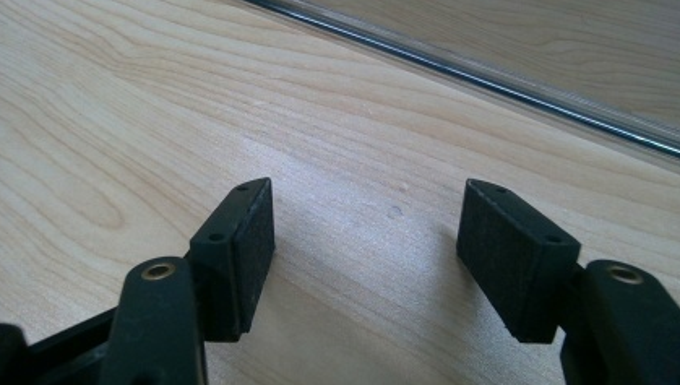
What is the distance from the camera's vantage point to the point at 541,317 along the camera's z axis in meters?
0.066

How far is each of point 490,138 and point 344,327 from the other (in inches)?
3.25

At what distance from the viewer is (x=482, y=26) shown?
157 millimetres

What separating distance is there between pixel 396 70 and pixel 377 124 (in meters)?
0.030

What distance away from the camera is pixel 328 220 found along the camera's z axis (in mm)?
111

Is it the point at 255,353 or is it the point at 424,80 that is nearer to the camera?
the point at 255,353

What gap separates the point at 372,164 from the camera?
0.396ft

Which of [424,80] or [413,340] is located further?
[424,80]

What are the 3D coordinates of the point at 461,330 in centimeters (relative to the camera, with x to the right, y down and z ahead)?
(3.3, 3.7, 9.5)

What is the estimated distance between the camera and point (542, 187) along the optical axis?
0.382 feet

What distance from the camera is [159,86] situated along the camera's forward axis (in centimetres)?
13.9

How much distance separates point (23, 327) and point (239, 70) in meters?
0.109

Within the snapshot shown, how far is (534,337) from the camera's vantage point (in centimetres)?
6.7

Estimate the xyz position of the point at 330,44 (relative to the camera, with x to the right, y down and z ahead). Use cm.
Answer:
(-0.4, -6.4, 15.1)

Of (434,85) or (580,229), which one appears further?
(434,85)

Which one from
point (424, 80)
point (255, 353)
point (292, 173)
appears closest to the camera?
point (255, 353)

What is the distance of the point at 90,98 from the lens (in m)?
0.136

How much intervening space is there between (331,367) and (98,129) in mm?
117

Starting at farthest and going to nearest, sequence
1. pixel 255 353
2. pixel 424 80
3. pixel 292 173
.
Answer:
1. pixel 424 80
2. pixel 292 173
3. pixel 255 353

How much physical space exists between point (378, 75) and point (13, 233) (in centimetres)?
13.6

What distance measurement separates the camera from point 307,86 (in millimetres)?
139

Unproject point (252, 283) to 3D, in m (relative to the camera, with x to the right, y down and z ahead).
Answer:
(-0.019, 0.019, 0.075)

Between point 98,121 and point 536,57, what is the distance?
0.176m
